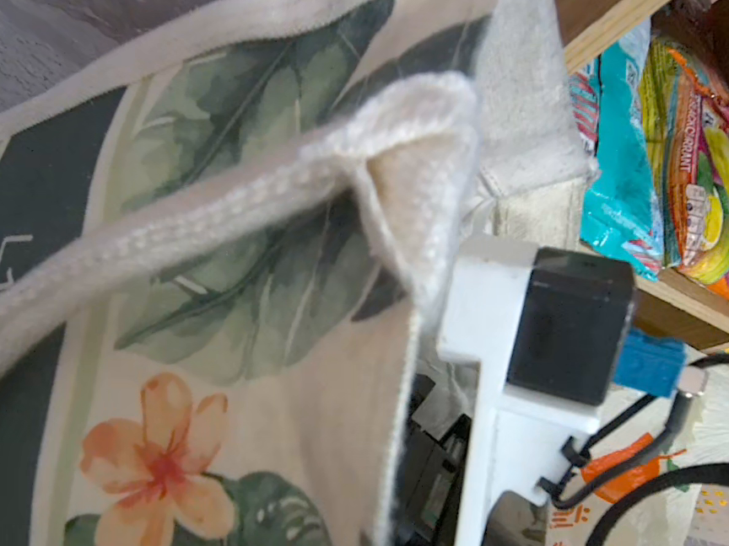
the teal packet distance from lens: 27.6 centimeters
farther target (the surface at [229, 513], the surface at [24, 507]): The surface at [24, 507]
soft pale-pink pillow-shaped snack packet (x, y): Not in the image
